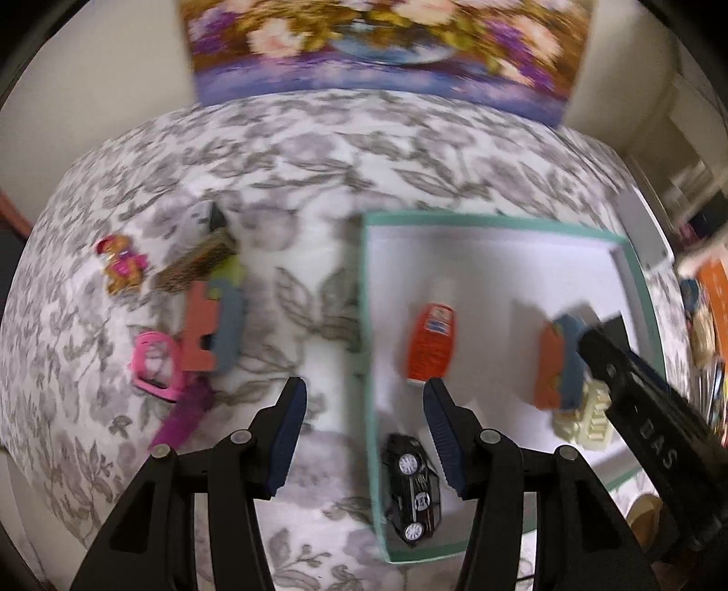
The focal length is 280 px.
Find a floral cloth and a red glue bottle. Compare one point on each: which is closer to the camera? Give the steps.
Floral cloth: at (291, 167), depth ≈ 24.7 cm
Red glue bottle: at (433, 339), depth ≈ 16.8 cm
Depths: 16.8 < 24.7
Closer to the camera: red glue bottle
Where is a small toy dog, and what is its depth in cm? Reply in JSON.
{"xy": [125, 267], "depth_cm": 19.2}
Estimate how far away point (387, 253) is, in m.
0.210
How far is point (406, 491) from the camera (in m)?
0.129
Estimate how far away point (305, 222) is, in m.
0.223
